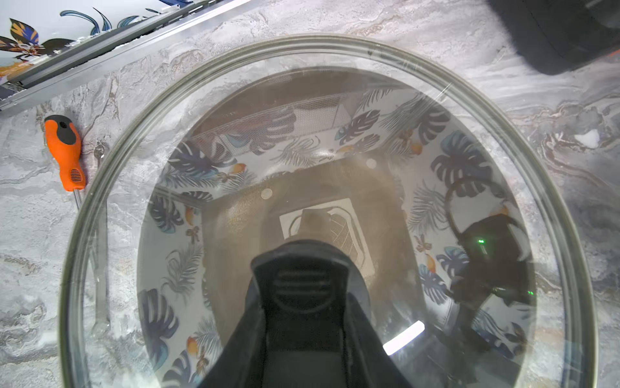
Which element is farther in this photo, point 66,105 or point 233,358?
point 66,105

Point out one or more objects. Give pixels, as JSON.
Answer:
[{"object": "pot lid", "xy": [302, 151]}]

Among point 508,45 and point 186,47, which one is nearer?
point 508,45

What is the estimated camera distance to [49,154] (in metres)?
0.341

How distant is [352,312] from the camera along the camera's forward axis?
0.261 feet

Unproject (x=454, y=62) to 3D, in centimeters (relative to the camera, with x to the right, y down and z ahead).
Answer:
(17.9, -13.6, 26.0)

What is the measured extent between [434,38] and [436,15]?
30mm

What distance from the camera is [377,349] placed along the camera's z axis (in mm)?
66

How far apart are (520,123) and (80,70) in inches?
25.09

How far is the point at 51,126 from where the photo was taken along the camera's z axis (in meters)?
0.307

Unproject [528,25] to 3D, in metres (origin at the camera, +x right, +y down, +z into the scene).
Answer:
(0.259, -0.172, 0.251)

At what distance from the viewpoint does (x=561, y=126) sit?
232 mm

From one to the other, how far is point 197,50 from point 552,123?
0.457 m

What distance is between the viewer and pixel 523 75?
0.245m

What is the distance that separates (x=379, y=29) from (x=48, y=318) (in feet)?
1.897

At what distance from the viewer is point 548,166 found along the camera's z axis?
22.9cm

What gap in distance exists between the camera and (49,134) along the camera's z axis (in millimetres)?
305

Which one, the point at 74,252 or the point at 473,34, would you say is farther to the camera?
the point at 473,34
